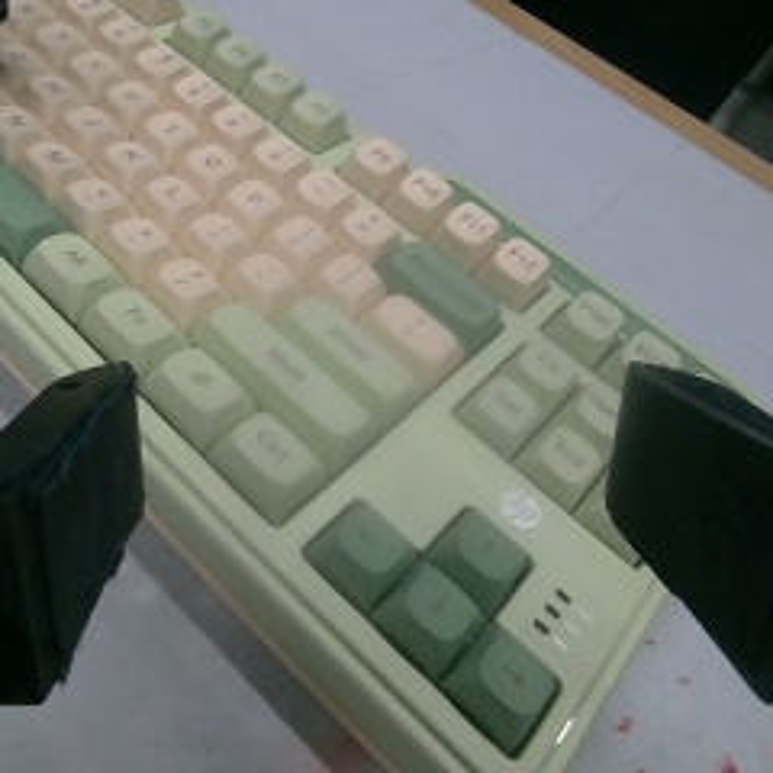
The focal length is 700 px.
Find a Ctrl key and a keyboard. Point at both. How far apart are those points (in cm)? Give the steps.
Ctrl key: pixel (262, 458), depth ~ 15.3 cm
Keyboard: pixel (143, 201), depth ~ 19.6 cm
Offset in the image plane ~ 7.7 cm
Depth offset = 19.6 - 15.3 = 4.3 cm
Total distance = sqrt(offset in the image plane**2 + depth offset**2) = sqrt(7.7**2 + 4.3**2) = 8.8 cm
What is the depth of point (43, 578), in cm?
6.9
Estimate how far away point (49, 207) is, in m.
0.190
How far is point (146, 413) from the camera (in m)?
0.161
